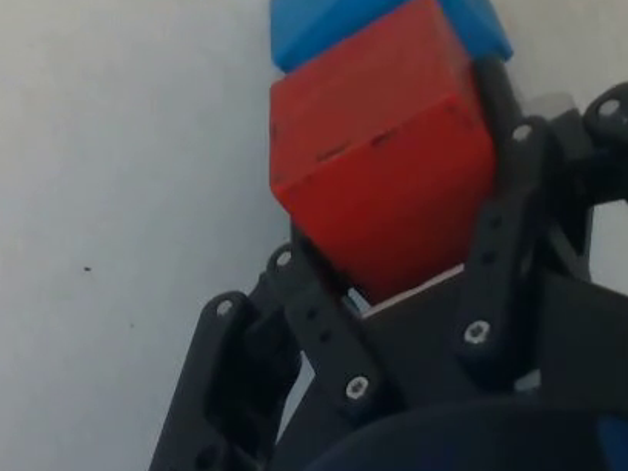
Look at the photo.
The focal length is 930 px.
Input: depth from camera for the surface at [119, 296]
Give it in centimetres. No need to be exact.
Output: 38 cm
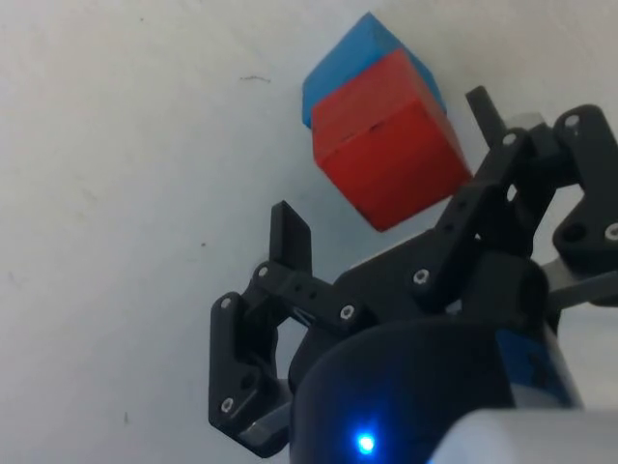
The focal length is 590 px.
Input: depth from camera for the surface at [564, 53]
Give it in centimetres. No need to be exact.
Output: 32 cm
